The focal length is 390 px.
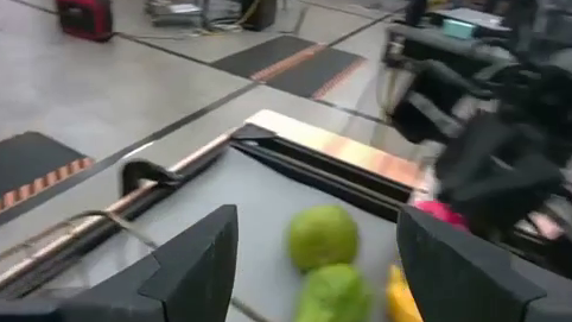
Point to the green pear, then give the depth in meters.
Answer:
[323, 238], 0.393 meters

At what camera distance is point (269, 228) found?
473 millimetres

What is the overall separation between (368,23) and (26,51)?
151.22 inches

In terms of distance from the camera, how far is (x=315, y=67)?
3.446 m

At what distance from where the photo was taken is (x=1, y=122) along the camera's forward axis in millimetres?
2071

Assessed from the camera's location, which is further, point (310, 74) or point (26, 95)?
point (310, 74)

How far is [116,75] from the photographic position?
2760mm

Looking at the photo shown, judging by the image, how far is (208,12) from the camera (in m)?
3.971

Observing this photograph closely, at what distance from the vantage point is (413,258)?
9.6 cm

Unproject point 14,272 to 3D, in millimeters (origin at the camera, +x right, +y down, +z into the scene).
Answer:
(-253, 104, 355)

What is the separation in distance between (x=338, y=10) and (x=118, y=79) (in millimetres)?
3465

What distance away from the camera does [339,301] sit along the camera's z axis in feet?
1.109

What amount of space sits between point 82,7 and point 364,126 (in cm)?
251.1

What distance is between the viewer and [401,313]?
14.54 inches

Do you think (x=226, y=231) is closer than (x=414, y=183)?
Yes

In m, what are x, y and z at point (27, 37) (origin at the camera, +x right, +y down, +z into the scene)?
(-2.144, -1.025, 3.138)

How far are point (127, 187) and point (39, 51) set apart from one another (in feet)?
10.209

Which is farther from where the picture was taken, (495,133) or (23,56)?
(23,56)
